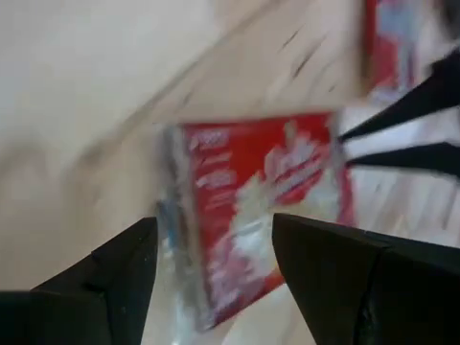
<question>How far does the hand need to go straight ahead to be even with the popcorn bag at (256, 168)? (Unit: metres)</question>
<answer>0.076 m.</answer>
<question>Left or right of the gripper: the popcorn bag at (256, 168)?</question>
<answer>Right.</answer>
